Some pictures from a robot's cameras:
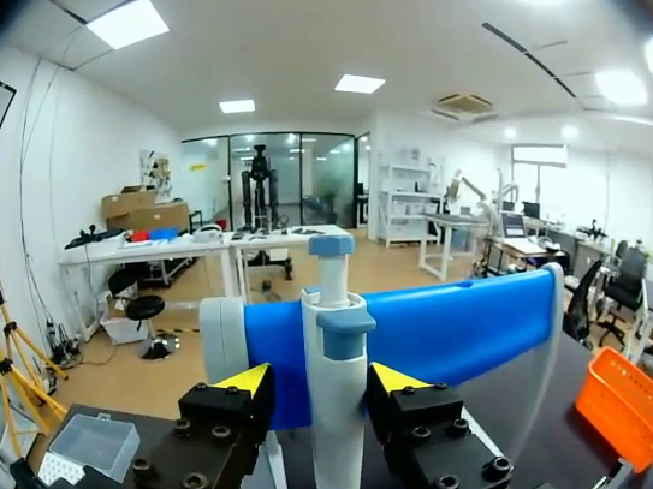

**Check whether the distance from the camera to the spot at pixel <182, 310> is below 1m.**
No.

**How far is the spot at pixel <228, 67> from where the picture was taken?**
Around 2.4m.

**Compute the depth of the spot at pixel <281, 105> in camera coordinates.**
Around 4.2m.

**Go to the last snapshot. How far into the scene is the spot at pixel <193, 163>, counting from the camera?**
Around 5.0m.

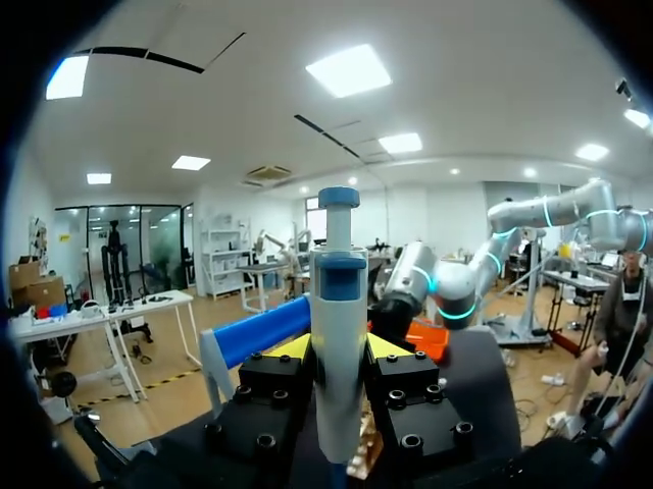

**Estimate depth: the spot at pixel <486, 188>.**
Around 4.3m.

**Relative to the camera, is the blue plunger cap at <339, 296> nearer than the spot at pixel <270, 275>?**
Yes.

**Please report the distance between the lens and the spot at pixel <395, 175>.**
Around 4.6m.

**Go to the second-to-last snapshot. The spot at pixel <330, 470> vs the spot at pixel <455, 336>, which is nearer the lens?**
The spot at pixel <330, 470>.

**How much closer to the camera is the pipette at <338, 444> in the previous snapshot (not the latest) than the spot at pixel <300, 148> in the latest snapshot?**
3.0m.

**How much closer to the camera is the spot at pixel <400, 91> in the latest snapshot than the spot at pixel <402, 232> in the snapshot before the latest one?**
2.8m.

